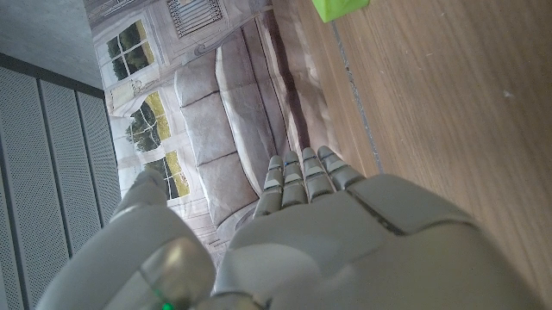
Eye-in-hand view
- the point at <66, 176> depth beyond the point at <157, 20>: 42.1 cm
- camera depth of the point at <369, 101>: 30.0 cm
- Euclidean distance the point at <66, 176> to the point at <47, 176>: 8.8 cm
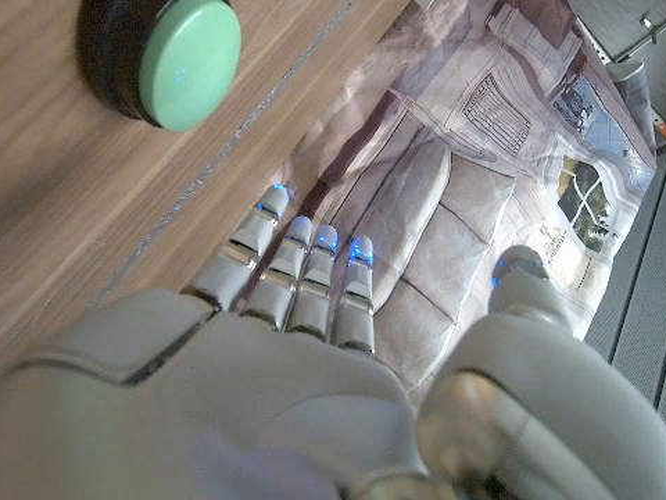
- camera depth of the point at <559, 147>: 82.4 cm
- Euclidean distance the point at <186, 64> to the point at <232, 97>: 14.3 cm
